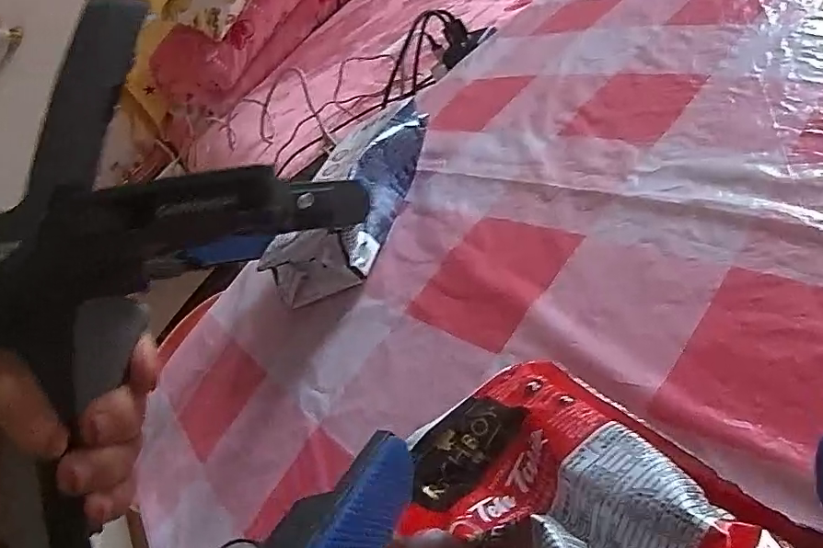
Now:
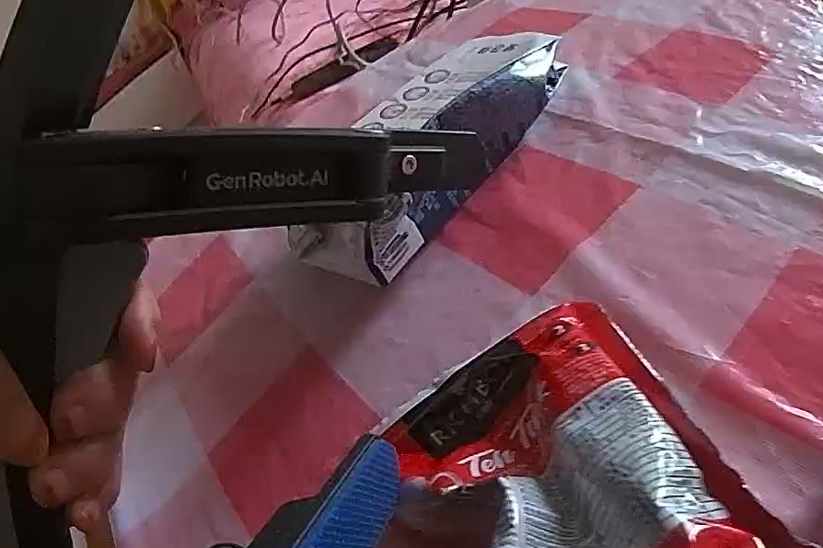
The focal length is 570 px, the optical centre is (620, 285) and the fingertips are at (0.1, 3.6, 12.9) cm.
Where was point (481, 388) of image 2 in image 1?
[470, 442]
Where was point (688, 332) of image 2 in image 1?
[632, 366]
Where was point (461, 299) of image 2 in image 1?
[439, 367]
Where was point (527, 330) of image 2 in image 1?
[497, 387]
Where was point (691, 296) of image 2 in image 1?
[635, 332]
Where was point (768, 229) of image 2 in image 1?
[702, 255]
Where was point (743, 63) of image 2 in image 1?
[676, 96]
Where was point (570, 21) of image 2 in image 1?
[518, 86]
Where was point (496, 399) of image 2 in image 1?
[487, 451]
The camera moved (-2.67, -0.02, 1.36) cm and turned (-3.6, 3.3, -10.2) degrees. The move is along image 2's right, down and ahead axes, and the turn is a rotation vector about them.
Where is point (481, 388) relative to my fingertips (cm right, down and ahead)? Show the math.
Match in image 1: (470, 442)
Lens distortion: too large to triangulate
Estimated depth: about 12.2 cm
Right of the camera: about -3.1 cm
Down from the camera: about 2.3 cm
From the fingertips = (right, down, depth) - fingertips = (-3.1, 2.3, 12.2) - (0.1, 3.6, 12.9) = (-3.2, -1.3, -0.7) cm
Is that point where the fingertips would close? maybe
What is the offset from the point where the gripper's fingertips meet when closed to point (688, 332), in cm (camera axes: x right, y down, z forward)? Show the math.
Match in image 1: (632, 366)
Lens distortion: small
With the camera's turn undone = (632, 366) rotated by (3.6, -3.3, 10.2) degrees = (588, 328)
Shift in x = 588 - 688 = -100 px
Pixels from centre = 588 - 620 = -32 px
Depth = (focal length * move right - pixels from centre * move ahead) / shift = (570 * (-2.67) - (-32) * 1.36) / (-100) = (-1521.9 - (-43.52)) / (-100) = -1478.38 / (-100) = 14.8 cm
Right of the camera = (x - centre x) * depth / focal length = (688 - 620) * 14.8 / 570 = 1.8 cm
Down from the camera = (y - centre y) * depth / focal length = (332 - 285) * 14.8 / 570 = 1.2 cm
From the fingertips = (right, down, depth) - fingertips = (1.8, 1.2, 14.8) - (0.1, 3.6, 12.9) = (1.7, -2.4, 1.9) cm
Is that point where the fingertips would close? no
